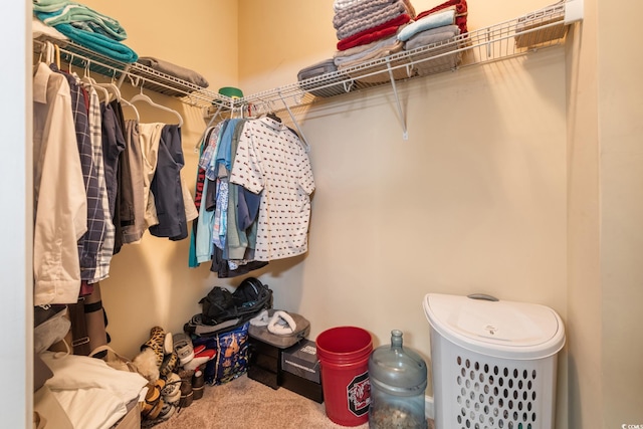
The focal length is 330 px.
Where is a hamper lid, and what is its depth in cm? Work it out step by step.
Location: (495, 326)
Opposite edges: (424, 311), (564, 339)
Size in the image = √((564 − 424)² + (339 − 311)²) = 143 px
Physical size ≈ 46.5 cm
Depth = focal length × physical size / size in the image = 330 × 46.5 / 143 = 107.3 cm
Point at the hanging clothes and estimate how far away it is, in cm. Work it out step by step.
Location: (55, 192)
Opposite edges: (43, 63), (59, 302)
Size in the image = √((59 − 43)² + (302 − 63)²) = 240 px
Physical size ≈ 65.5 cm
Depth = focal length × physical size / size in the image = 330 × 65.5 / 240 = 90.1 cm
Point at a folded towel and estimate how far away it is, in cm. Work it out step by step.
Location: (98, 43)
Opposite edges: (55, 26), (137, 58)
Size in the image = √((137 − 55)² + (58 − 26)²) = 88 px
Physical size ≈ 31.7 cm
Depth = focal length × physical size / size in the image = 330 × 31.7 / 88 = 118.9 cm
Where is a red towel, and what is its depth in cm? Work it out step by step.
Location: (374, 33)
Opposite edges: (338, 48), (410, 18)
Size in the image = √((410 − 338)² + (48 − 18)²) = 78 px
Physical size ≈ 31.3 cm
Depth = focal length × physical size / size in the image = 330 × 31.3 / 78 = 132.4 cm
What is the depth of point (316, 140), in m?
1.749
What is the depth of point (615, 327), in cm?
83.8
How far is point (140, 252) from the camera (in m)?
1.584
